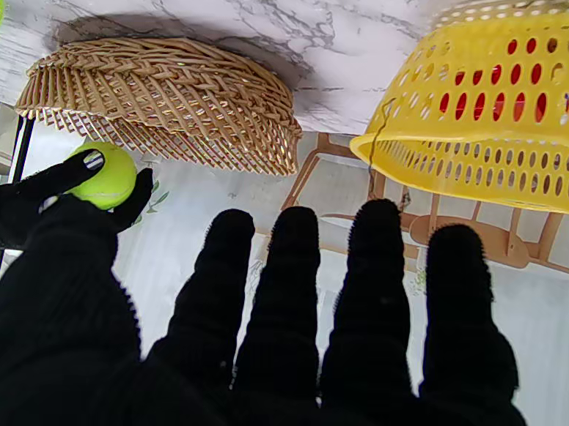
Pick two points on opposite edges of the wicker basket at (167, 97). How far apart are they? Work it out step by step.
Real size ~ 23.7 cm
Edge pixels: (33, 65), (298, 126)
Size in pixels = sqrt((298 - 33)**2 + (126 - 65)**2) = 272 px
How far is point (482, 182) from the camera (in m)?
0.286
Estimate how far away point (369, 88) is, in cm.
31.9
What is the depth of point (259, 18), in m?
0.243
